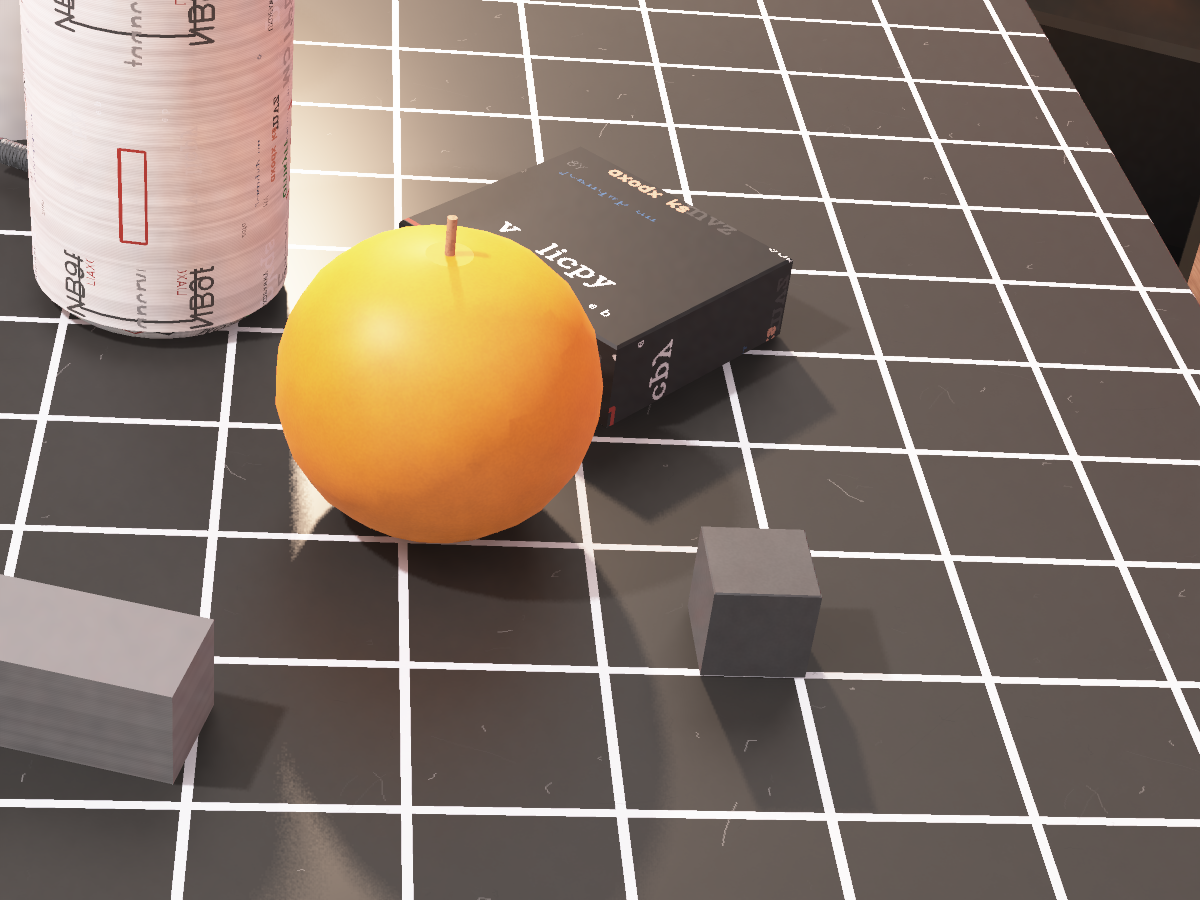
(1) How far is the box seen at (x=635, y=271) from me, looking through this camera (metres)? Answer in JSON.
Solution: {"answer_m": 0.624}
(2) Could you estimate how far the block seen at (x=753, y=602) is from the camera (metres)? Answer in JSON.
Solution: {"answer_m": 0.514}
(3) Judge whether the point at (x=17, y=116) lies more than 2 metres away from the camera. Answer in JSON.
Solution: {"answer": false}
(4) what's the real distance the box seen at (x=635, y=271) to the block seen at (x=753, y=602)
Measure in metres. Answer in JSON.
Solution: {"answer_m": 0.143}
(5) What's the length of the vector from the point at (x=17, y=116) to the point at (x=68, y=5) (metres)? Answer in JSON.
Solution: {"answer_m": 0.149}
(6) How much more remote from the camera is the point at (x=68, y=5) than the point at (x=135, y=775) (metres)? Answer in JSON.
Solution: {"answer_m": 0.080}
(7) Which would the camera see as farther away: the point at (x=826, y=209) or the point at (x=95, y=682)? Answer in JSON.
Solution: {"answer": "point at (x=826, y=209)"}
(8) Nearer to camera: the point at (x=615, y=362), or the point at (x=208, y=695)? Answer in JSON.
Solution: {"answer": "point at (x=208, y=695)"}
